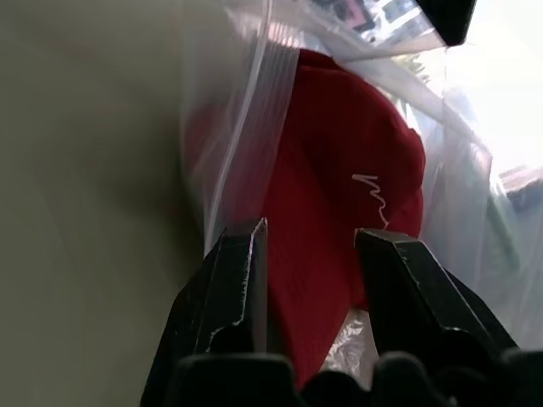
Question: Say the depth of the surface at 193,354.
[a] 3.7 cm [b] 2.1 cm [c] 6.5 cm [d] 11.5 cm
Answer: [c]

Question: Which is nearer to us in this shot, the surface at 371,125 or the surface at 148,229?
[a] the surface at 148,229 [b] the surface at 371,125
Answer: [a]

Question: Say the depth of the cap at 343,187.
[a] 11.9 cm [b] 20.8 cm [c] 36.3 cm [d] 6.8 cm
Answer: [b]

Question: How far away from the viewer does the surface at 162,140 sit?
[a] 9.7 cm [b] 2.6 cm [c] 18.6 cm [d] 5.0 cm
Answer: [c]

